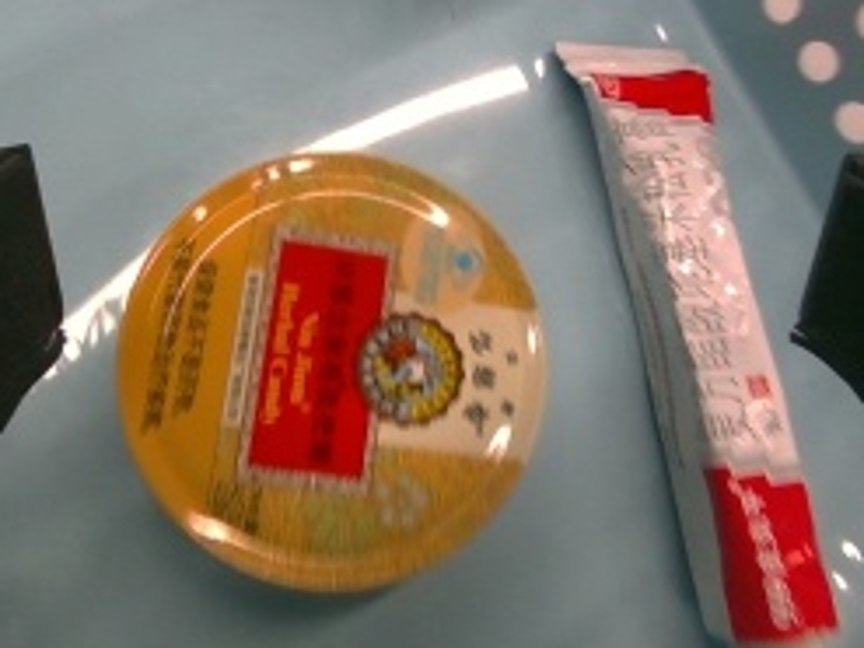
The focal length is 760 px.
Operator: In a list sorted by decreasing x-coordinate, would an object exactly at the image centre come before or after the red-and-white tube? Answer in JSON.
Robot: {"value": "after"}
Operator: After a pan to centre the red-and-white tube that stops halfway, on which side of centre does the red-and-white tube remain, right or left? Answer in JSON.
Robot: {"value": "right"}
